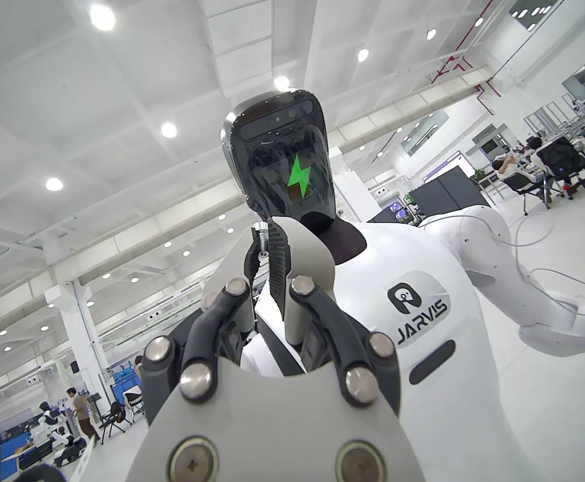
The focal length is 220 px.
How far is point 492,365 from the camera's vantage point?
249 millimetres

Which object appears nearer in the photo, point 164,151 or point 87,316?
point 164,151

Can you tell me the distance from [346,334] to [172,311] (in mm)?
7124

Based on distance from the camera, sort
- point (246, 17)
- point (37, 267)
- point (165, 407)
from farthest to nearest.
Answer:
1. point (37, 267)
2. point (246, 17)
3. point (165, 407)

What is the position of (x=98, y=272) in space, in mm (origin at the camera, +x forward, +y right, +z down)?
(4927, -4105, 876)

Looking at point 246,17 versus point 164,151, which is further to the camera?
point 164,151

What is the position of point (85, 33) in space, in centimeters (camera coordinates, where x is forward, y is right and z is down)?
(207.8, -201.9, -210.8)

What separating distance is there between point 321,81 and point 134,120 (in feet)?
10.850

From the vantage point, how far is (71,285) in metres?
4.828

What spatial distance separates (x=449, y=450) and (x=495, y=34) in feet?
25.834

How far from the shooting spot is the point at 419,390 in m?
0.221

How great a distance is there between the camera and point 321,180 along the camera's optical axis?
13.36 inches

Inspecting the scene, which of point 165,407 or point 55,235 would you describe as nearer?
point 165,407

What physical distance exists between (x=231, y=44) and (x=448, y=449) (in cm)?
392.6

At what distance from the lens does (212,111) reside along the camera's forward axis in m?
3.613

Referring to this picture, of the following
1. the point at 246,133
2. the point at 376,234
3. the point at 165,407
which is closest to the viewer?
the point at 165,407

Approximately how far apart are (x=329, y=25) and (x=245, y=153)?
4.298 metres

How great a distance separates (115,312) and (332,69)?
782.9cm

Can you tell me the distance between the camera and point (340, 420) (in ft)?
0.167

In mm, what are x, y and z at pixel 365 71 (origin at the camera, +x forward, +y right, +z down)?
(4314, 1787, -3350)

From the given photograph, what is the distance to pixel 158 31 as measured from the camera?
7.823ft

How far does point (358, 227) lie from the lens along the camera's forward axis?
359mm

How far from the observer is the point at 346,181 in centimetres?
469.1
